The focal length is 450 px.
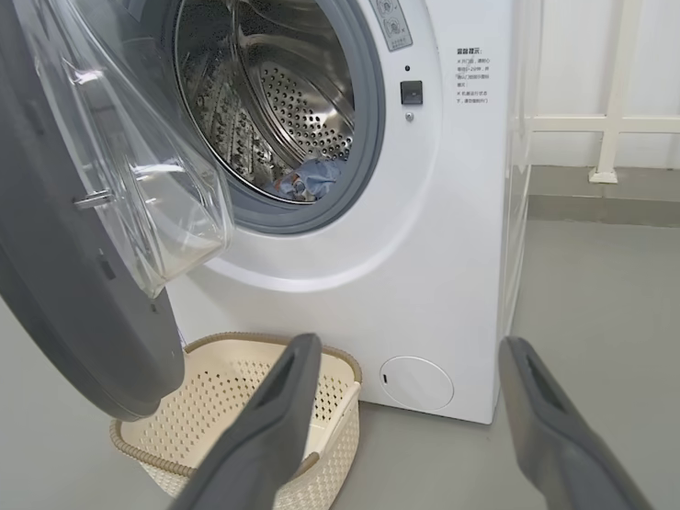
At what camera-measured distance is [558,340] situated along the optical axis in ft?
2.306

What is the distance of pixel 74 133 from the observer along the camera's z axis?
0.248 meters

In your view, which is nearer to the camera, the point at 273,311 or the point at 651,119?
the point at 273,311

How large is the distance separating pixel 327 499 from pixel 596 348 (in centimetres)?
47.6

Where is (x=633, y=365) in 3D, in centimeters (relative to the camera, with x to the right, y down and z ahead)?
(44.6, 16.8, 62.4)

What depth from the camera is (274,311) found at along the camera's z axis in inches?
24.53

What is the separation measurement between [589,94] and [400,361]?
2.839 ft

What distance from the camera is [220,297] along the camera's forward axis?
2.147 ft

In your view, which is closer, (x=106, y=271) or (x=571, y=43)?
(x=106, y=271)

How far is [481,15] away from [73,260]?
1.100 feet

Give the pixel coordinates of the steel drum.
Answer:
(277, 82)

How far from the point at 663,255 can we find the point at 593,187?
0.801 ft

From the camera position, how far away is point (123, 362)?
27.1 centimetres

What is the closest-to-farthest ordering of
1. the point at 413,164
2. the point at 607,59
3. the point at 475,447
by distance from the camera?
1. the point at 413,164
2. the point at 475,447
3. the point at 607,59

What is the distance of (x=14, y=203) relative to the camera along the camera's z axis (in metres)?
0.207

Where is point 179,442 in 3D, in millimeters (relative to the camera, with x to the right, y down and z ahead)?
(-215, 255, 620)

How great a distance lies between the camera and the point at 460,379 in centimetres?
54.7

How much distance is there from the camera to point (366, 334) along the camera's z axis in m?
0.575
